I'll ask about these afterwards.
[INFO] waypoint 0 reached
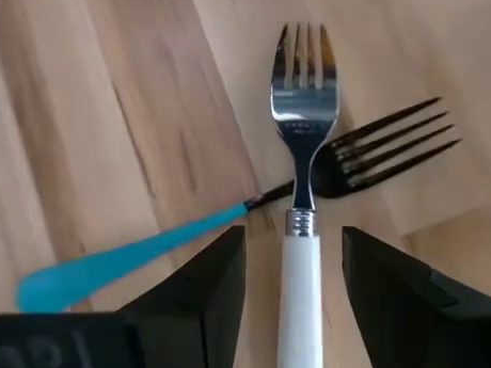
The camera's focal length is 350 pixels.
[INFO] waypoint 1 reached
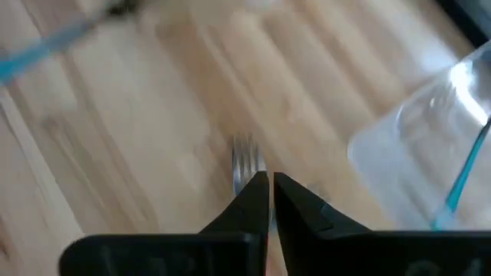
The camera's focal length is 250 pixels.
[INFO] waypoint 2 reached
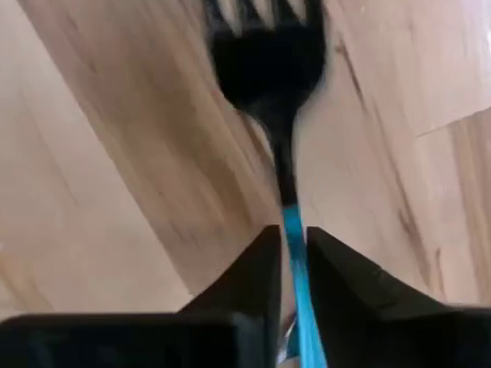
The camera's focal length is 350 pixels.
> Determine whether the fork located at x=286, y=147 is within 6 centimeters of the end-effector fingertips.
yes
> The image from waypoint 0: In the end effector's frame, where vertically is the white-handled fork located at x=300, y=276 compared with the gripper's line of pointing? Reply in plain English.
The up/down offset of the white-handled fork located at x=300, y=276 from the tool axis, in the tool frame, is 2.1 centimeters down.
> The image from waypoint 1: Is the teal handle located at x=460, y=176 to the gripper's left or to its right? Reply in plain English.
Compared with the jaws, the teal handle located at x=460, y=176 is off to the right.
